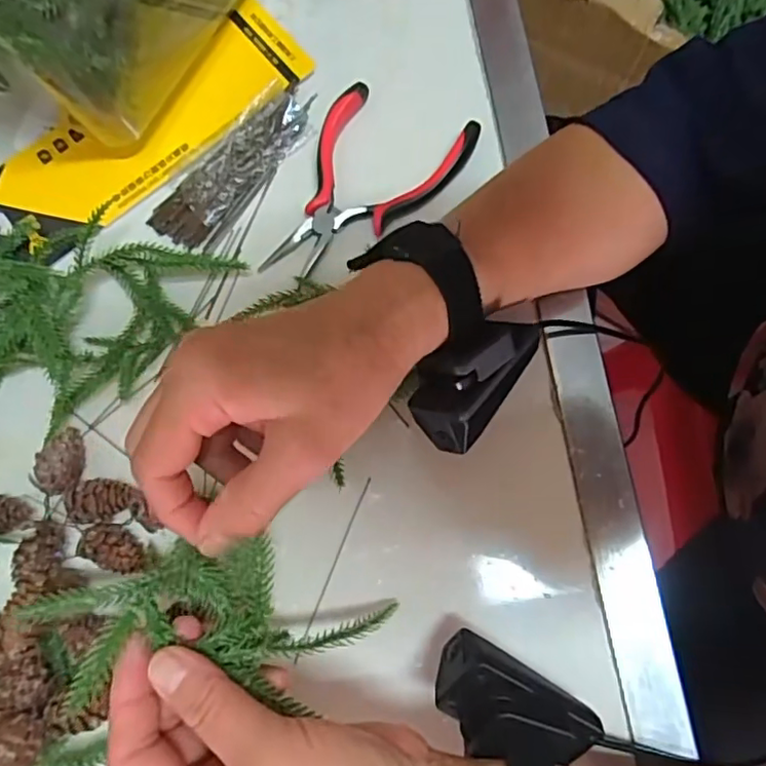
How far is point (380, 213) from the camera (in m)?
0.34
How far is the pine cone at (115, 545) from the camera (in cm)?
30.5
